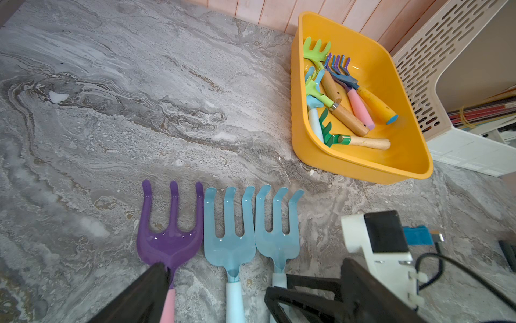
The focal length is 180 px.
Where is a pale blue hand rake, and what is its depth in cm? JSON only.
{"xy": [230, 250], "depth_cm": 21.9}
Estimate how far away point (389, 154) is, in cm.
35.9
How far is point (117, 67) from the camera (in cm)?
28.5
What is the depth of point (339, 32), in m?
0.42
